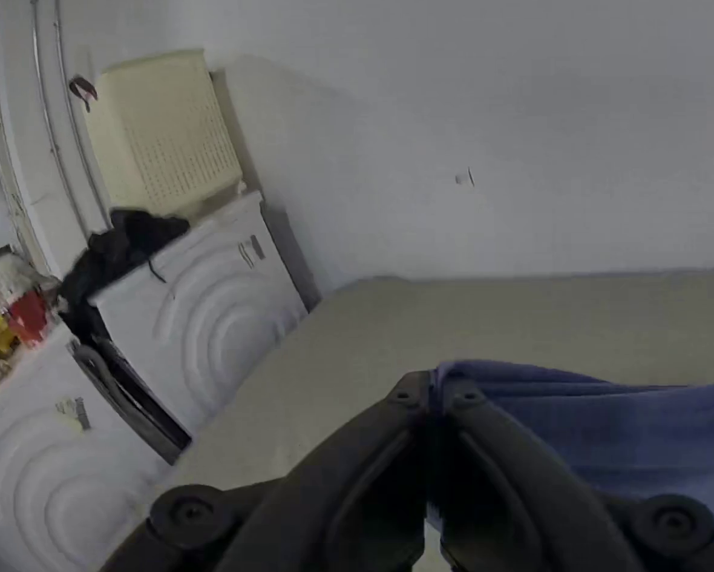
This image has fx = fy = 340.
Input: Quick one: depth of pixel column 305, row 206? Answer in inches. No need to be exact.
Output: 42 in
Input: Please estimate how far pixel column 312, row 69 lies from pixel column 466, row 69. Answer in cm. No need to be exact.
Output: 42 cm
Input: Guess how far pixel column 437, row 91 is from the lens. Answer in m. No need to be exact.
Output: 0.66 m
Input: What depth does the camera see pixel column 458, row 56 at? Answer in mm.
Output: 593 mm
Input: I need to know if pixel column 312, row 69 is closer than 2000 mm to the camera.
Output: yes
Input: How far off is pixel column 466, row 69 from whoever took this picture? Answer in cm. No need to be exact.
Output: 60 cm
